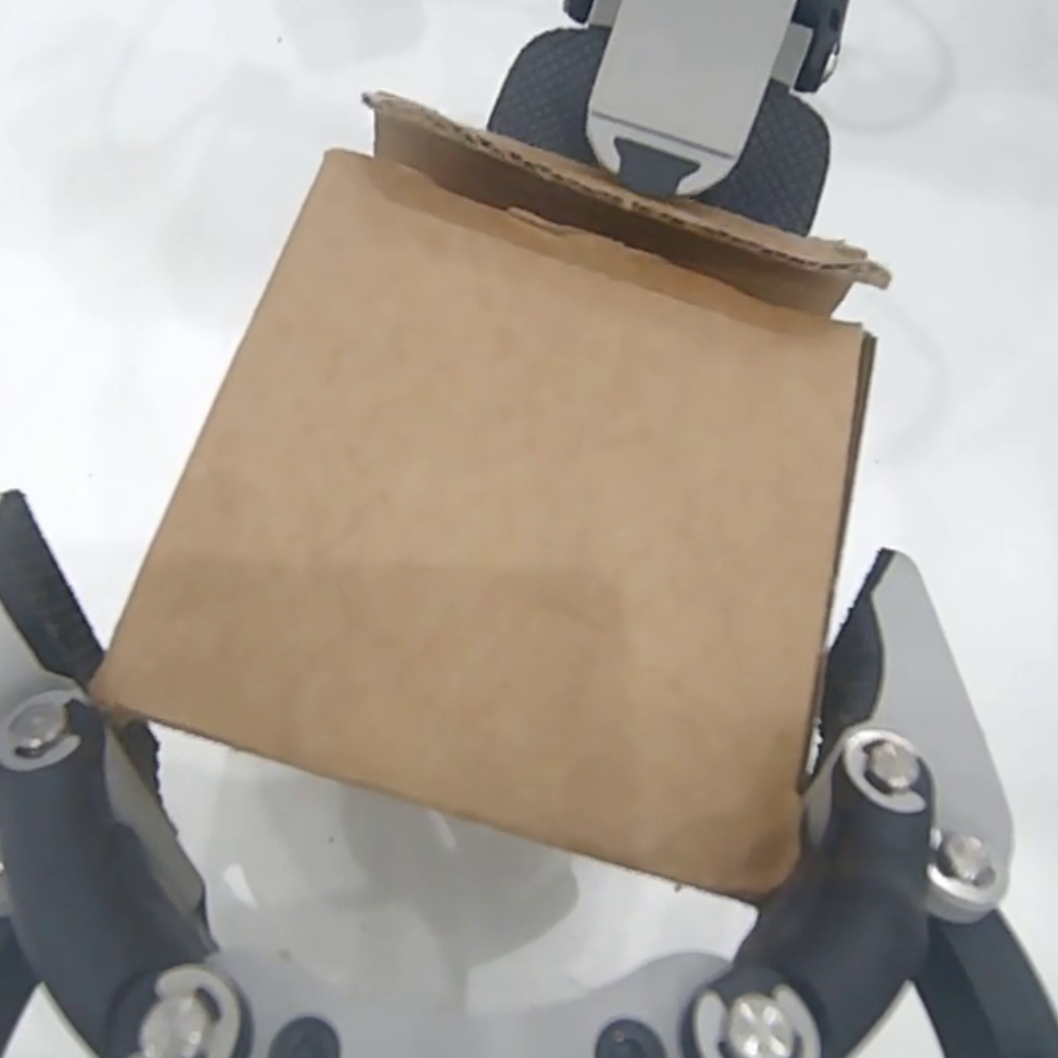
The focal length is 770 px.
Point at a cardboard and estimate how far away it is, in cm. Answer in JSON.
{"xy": [498, 543], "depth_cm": 9.0}
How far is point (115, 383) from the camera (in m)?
0.178
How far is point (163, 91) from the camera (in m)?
0.205
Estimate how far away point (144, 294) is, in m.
0.185
